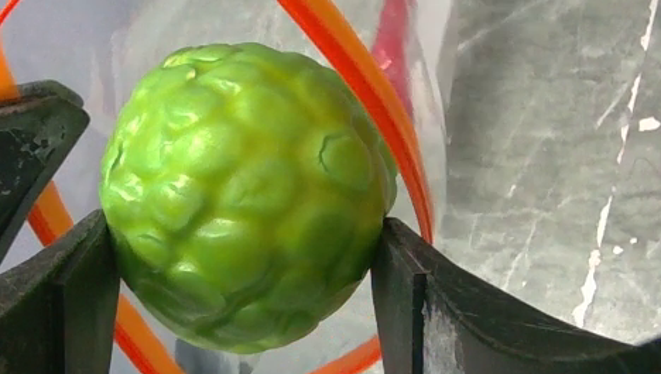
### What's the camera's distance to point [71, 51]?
24.1 in.

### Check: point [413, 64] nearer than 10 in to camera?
No.

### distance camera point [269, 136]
4.7 in.

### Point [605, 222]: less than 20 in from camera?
Yes.

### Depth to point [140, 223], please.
4.8 in.

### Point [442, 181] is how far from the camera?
14.5 in.

